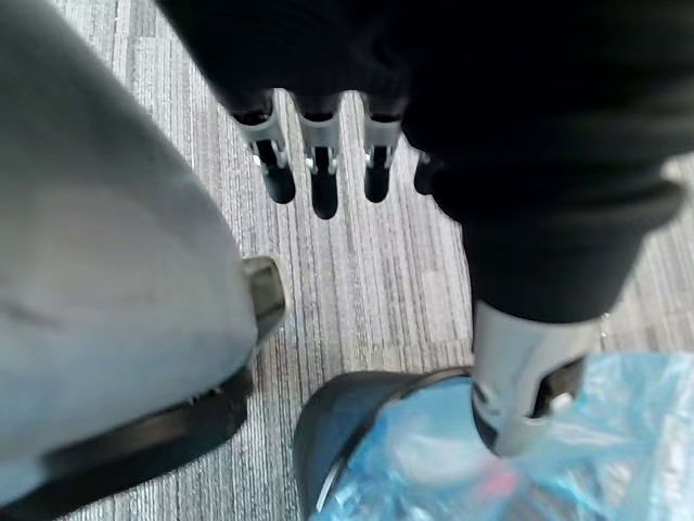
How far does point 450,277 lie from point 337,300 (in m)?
0.18

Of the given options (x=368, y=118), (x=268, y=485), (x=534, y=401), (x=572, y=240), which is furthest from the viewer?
(x=268, y=485)

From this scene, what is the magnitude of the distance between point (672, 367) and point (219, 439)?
0.669ft

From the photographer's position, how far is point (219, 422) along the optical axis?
0.282 ft

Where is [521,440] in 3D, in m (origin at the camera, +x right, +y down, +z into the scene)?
(0.040, 0.041, 0.080)

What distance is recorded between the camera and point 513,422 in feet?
0.25

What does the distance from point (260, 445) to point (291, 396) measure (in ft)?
0.20

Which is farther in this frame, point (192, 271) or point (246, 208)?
point (246, 208)

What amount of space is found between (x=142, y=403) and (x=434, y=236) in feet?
1.51

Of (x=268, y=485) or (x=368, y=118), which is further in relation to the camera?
(x=268, y=485)

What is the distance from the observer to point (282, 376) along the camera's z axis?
15.41 inches

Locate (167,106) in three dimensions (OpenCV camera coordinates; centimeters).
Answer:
(-24.5, -21.0, 42.4)

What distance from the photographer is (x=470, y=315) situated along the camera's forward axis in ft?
1.59

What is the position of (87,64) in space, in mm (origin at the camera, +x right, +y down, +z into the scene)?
(-56, -43, 68)

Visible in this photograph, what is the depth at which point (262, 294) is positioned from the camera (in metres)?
0.12

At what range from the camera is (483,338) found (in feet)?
0.21

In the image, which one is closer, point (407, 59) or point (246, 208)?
point (407, 59)

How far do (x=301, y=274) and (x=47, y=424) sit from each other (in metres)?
0.36

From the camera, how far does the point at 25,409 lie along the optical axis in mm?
58

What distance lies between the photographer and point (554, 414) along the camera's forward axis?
7.0 centimetres

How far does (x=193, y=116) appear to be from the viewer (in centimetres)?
43.2

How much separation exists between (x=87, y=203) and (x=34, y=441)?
46 millimetres

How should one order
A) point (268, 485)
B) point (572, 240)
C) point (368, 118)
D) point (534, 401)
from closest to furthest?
point (572, 240)
point (534, 401)
point (368, 118)
point (268, 485)
